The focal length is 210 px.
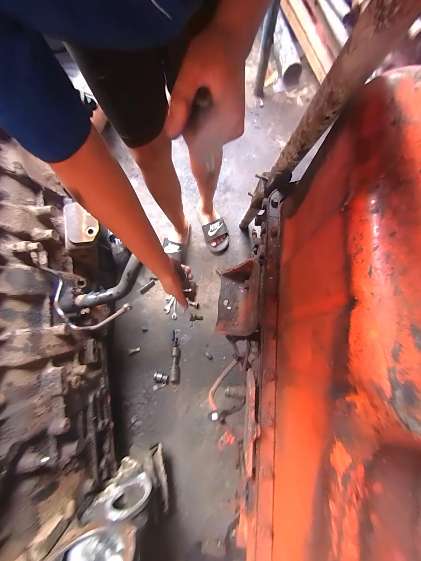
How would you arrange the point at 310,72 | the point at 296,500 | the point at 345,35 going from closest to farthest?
the point at 296,500
the point at 345,35
the point at 310,72

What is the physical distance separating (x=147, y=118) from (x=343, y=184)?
49.1 centimetres

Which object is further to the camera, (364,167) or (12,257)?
(12,257)

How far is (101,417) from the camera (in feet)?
2.20

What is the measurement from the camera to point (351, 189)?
0.749 feet

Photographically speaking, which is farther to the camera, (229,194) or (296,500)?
(229,194)

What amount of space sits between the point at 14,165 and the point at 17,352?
471 millimetres

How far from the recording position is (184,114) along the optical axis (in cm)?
19.7

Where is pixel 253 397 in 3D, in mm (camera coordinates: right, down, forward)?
(75, 203, 366)

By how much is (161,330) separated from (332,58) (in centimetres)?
178.8

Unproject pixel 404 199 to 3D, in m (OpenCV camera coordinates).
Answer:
(0.187, -0.078, 0.203)

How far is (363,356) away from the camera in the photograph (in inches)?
7.17

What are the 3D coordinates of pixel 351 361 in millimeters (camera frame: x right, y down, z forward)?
(128, 73, 191)

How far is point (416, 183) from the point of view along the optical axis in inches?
8.25

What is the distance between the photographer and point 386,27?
198 mm

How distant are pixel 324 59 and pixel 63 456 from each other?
2.13 meters

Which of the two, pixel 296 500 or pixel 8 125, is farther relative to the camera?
pixel 296 500

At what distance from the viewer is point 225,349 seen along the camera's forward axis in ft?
3.02

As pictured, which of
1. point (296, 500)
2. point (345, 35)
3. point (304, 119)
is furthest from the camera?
point (345, 35)

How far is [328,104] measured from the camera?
29.2 centimetres

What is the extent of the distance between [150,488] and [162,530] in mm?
324

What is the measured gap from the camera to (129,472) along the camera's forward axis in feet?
2.24

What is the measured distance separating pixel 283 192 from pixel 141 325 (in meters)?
0.79
